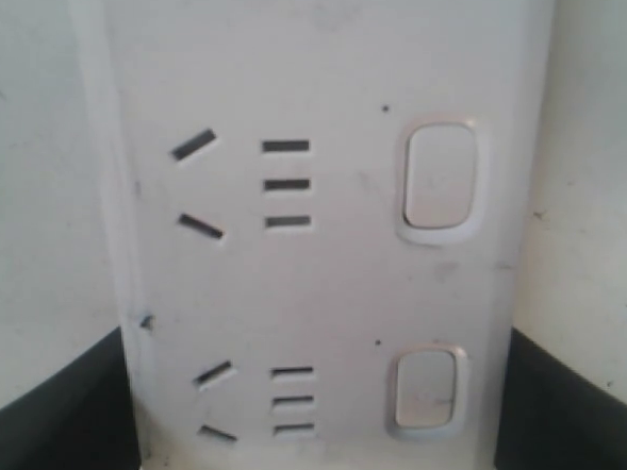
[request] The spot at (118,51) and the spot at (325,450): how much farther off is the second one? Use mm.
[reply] 20 mm.
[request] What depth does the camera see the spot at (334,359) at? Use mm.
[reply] 82 mm.
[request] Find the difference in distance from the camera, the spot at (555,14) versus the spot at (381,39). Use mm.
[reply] 38 mm.
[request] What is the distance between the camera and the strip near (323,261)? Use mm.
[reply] 77 mm.
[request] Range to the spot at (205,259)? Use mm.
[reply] 76 mm.
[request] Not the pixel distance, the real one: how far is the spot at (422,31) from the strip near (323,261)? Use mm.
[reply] 34 mm.
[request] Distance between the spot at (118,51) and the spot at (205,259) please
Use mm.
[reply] 30 mm.
